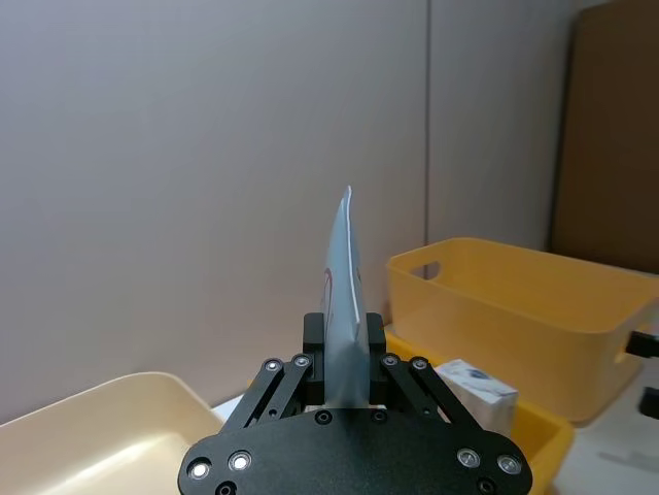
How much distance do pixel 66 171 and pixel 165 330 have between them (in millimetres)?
180

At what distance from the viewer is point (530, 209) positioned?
2.899ft

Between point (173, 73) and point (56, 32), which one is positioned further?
point (173, 73)

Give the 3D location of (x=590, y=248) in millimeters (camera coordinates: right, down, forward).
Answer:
(584, -3, 896)

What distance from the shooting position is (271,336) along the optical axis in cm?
51.4

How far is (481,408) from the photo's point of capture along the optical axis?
0.314 metres

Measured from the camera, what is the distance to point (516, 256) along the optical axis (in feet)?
2.042

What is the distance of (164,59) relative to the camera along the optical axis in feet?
1.203

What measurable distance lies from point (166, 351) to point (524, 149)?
29.61 inches

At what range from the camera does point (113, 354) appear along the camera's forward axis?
0.396 metres

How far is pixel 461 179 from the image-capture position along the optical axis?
2.313 ft

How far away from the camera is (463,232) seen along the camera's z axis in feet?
2.434

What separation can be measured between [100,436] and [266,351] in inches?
7.74

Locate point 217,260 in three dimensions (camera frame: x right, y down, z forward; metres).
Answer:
(-0.121, 0.012, 0.444)

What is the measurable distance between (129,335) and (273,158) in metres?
0.240

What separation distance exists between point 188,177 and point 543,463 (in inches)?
15.26

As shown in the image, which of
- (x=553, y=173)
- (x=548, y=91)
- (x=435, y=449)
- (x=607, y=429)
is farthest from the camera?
(x=553, y=173)

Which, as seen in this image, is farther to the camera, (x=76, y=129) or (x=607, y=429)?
(x=607, y=429)

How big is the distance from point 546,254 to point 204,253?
1.561 feet

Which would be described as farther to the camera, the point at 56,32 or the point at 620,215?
the point at 620,215

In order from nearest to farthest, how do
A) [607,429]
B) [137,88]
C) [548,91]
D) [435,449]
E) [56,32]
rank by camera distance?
[435,449]
[56,32]
[137,88]
[607,429]
[548,91]

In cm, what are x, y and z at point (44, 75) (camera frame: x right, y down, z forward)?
(-22.3, -13.6, 31.6)

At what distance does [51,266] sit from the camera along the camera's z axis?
0.346m
